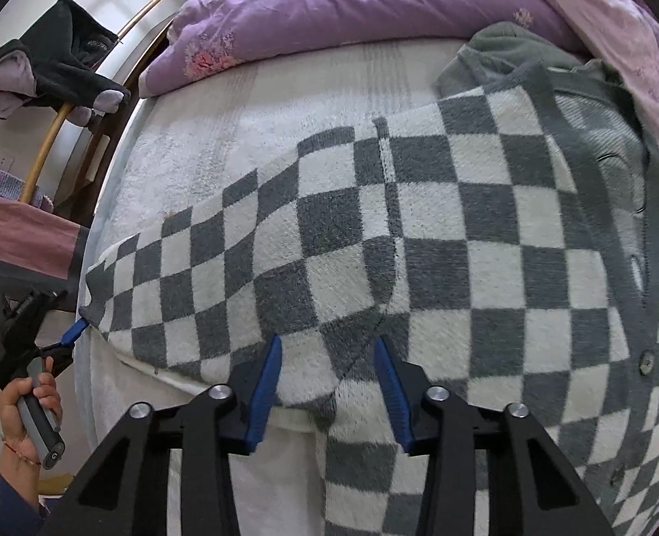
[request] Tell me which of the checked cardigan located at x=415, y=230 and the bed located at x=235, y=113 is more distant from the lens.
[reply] The bed
